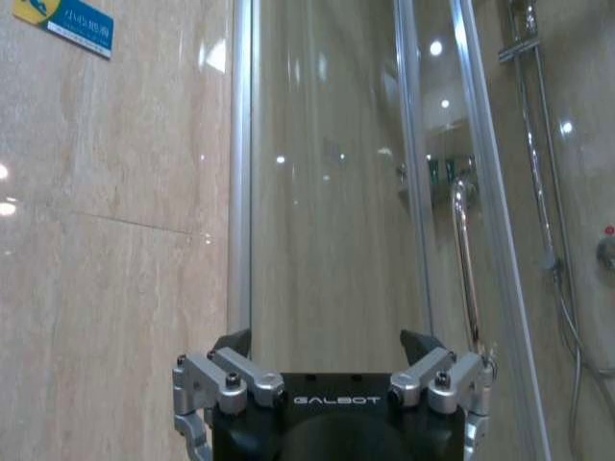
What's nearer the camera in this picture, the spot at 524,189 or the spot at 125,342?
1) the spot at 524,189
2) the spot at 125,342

2

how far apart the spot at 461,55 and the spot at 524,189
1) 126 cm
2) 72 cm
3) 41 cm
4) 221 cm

2

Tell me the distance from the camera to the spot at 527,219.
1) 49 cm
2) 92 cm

2

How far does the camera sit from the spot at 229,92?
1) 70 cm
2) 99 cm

1

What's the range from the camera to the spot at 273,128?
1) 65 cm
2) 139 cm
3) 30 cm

1

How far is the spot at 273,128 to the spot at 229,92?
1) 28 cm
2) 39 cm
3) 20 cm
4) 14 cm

4

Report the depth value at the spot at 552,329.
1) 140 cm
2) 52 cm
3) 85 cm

3

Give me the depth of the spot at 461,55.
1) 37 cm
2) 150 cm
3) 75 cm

1

